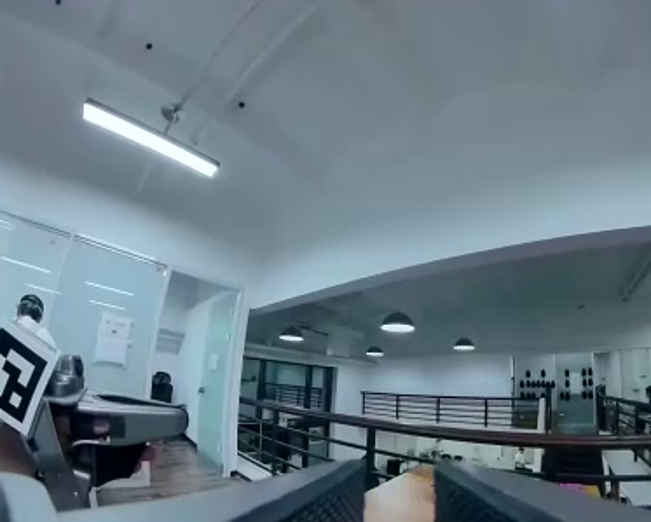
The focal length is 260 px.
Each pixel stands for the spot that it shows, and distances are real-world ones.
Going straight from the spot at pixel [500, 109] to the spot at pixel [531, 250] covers 1.39 m.
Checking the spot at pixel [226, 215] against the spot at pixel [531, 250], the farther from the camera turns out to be the spot at pixel [226, 215].
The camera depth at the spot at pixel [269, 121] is 2.78 m.
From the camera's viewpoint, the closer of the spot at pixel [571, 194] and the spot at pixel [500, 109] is the spot at pixel [571, 194].
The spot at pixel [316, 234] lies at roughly 3.04 m from the camera.
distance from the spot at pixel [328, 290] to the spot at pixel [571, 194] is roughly 2.13 m
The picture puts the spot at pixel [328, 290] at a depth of 2.58 m.
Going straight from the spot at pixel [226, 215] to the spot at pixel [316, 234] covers 1.40 m.
